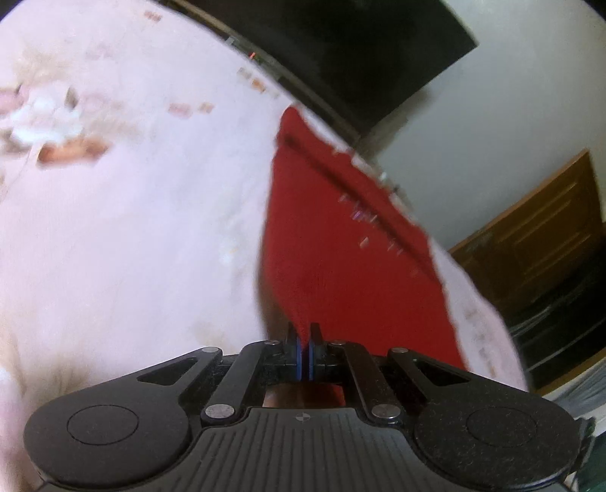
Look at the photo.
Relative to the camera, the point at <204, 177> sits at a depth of 173 mm.
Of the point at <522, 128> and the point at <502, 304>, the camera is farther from the point at <502, 304>.
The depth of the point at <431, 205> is 1479 mm.
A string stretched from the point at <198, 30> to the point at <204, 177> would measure 425 mm.
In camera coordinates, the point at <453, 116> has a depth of 1146 mm.
